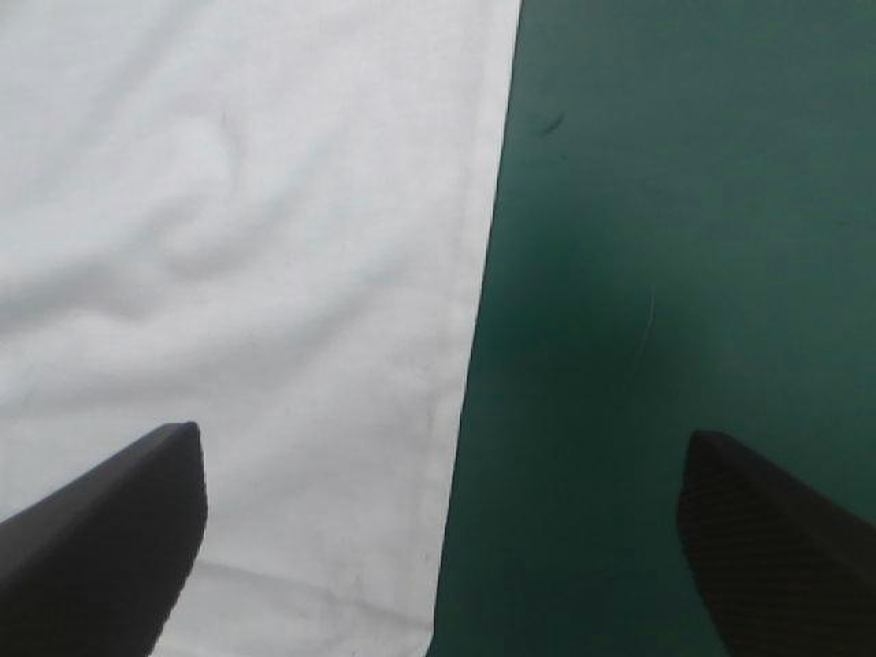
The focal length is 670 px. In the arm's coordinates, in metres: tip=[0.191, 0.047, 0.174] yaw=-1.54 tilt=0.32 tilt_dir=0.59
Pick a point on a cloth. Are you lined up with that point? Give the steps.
Cloth: at (248, 185)
Where the gripper would land: (493, 370)
Gap right in the picture: about -0.082 m
Gap up in the picture: about 0.058 m
Picture right, in the arm's axes = (cos(yaw), sin(yaw)) = (cos(-1.54), sin(-1.54)) = (0.031, -1.000)
Picture up, in the arm's axes = (-sin(yaw), cos(yaw)) = (1.000, 0.031)
Move = gap right * picture right + gap up * picture up = -0.082 * (0.031, -1.000) + 0.058 * (1.000, 0.031) = (0.055, 0.084) m
New position = tip + move = (0.191, 0.047) + (0.055, 0.084) = (0.246, 0.131) m
Distance to move = sqrt(0.055^2 + 0.084^2) = 0.100 m
Lined up (within 0.02 m)? 0.100 >= 0.02, so no
